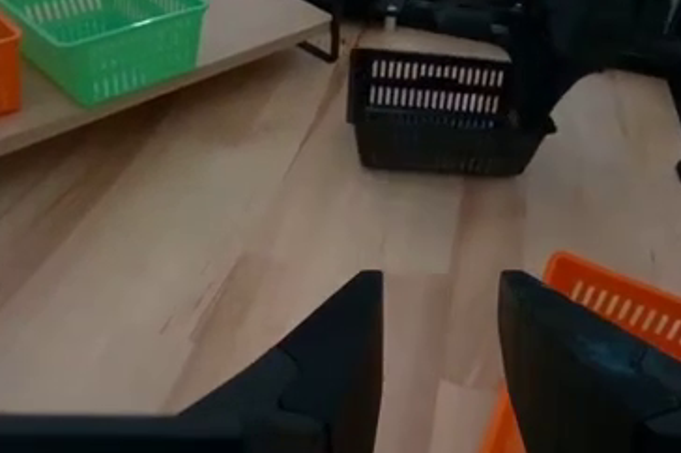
Question: Still short of the black basket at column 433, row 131 after the jaws advance 10 centimetres straight ahead?
Answer: Yes.

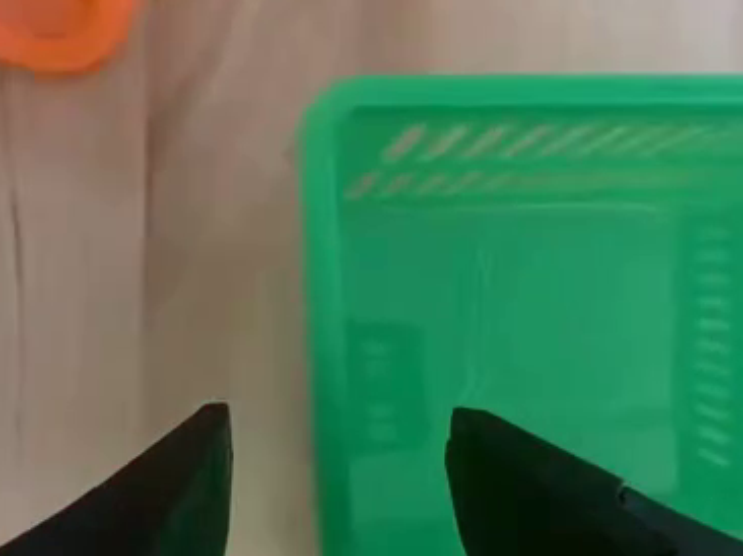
Question: Still short of the green basket at column 622, row 252 after the jaws advance 10 centimetres straight ahead?
Answer: No.

